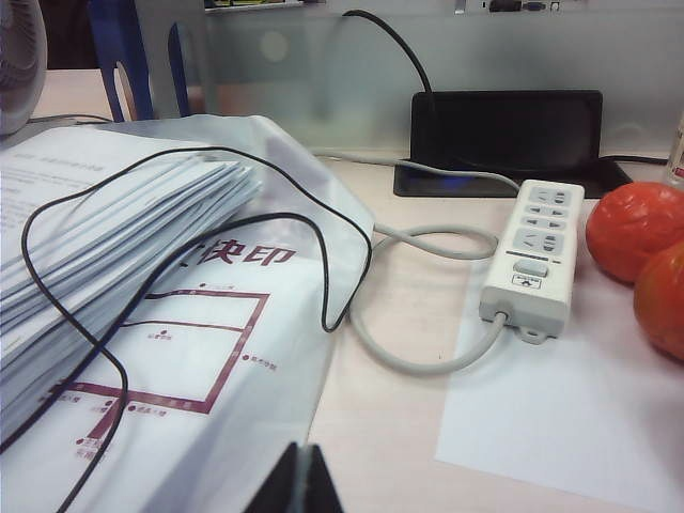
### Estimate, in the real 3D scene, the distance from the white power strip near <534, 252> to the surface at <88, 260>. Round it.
30 cm

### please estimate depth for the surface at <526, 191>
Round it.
45 cm

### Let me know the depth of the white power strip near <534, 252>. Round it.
36 cm

